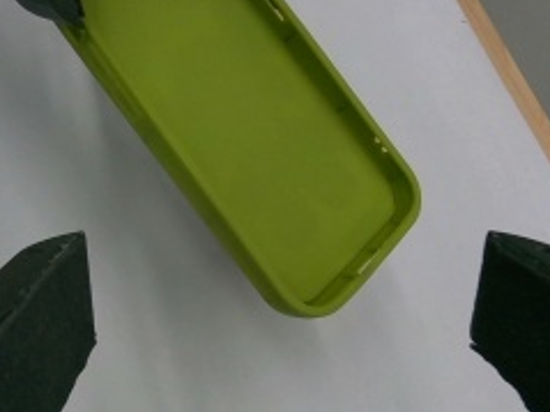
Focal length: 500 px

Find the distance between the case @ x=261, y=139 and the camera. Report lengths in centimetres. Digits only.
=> 17.8
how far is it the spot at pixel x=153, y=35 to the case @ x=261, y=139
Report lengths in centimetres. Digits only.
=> 5.1
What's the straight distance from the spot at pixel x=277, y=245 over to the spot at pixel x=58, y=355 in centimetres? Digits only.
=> 9.8
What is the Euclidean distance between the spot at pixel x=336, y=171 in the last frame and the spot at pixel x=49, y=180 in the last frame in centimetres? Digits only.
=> 11.2
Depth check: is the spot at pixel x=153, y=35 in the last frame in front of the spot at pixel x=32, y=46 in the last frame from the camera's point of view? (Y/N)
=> Y
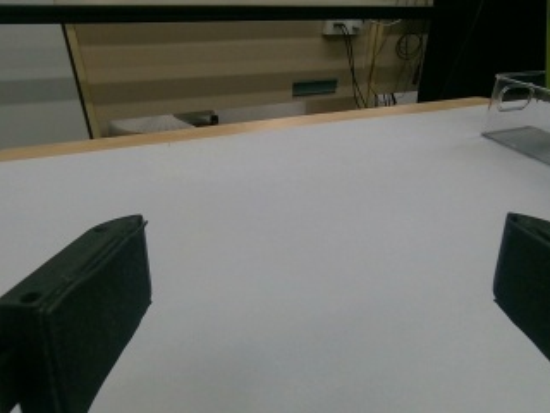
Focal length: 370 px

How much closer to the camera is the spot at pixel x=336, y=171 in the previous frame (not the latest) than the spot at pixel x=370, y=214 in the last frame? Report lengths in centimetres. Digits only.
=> 11.0
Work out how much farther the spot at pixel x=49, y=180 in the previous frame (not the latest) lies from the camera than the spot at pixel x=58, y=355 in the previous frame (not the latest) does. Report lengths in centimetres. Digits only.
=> 11.4
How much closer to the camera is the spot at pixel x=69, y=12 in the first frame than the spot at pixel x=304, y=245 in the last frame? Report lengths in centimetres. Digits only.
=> 12.5
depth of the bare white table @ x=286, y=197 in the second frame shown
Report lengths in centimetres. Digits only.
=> 32.1
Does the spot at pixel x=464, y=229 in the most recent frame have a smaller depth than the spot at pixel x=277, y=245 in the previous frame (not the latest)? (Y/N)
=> N
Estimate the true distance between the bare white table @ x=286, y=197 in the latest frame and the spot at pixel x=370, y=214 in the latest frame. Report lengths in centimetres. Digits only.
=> 7.2
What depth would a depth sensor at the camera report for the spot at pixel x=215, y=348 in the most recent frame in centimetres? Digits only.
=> 18.7
